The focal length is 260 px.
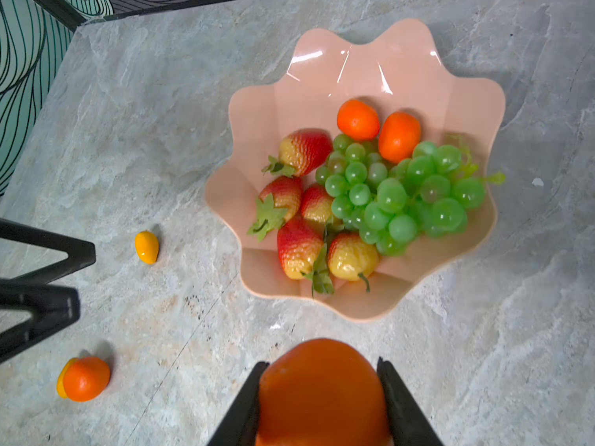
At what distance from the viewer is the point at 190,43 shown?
0.434 metres

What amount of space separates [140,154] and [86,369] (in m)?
0.262

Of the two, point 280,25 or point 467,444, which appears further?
point 280,25

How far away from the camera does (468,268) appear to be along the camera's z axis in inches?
8.67

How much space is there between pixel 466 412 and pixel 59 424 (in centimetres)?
44.2

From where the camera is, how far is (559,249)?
0.658 feet

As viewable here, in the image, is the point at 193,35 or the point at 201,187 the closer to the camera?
the point at 201,187

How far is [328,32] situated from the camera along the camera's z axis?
0.260m

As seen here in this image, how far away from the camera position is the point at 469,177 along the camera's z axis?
17.0cm

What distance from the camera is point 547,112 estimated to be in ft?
0.749

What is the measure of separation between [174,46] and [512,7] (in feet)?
1.517

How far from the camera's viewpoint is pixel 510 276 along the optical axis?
0.208 metres

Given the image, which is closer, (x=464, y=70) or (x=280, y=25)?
(x=464, y=70)

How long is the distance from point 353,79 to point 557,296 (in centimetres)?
25.4

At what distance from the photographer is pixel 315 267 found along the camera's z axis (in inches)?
8.12

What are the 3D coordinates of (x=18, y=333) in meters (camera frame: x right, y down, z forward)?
(-0.114, 0.043, 0.118)

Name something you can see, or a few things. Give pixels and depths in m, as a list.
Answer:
- fruit bowl (362,65): 0.262 m
- tangerine (322,404): 0.069 m

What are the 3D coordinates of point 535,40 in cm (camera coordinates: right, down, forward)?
(23.8, -17.1, 24.8)
